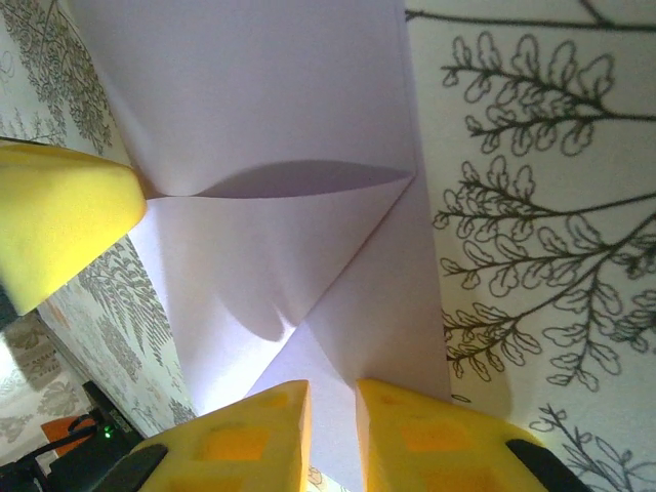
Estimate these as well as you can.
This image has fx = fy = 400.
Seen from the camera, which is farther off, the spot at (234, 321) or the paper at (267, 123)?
The spot at (234, 321) lies farther out.
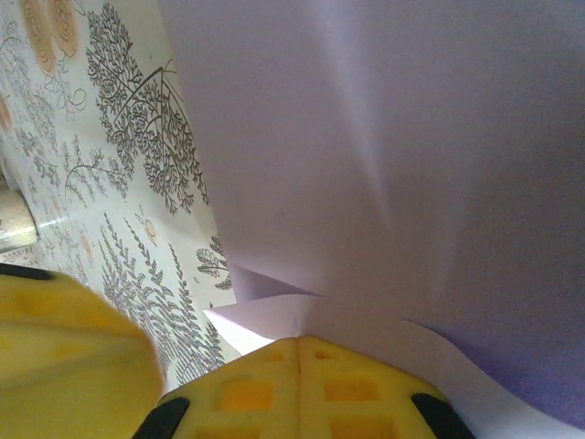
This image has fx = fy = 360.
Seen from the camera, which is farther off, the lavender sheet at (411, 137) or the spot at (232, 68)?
The spot at (232, 68) lies farther out.
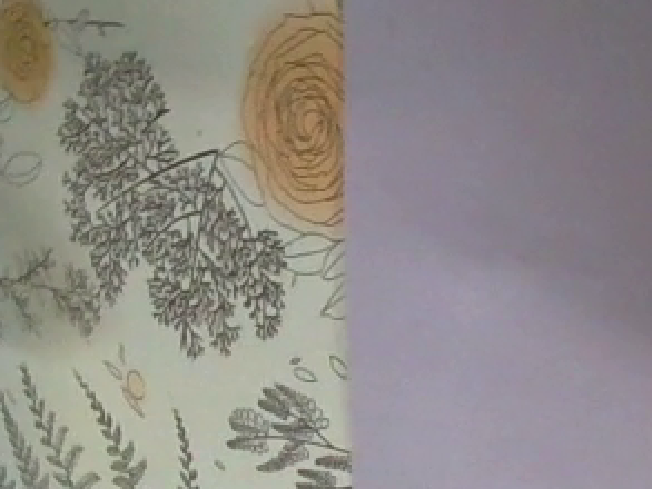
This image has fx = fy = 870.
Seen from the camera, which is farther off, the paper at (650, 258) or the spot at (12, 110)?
The spot at (12, 110) lies farther out.
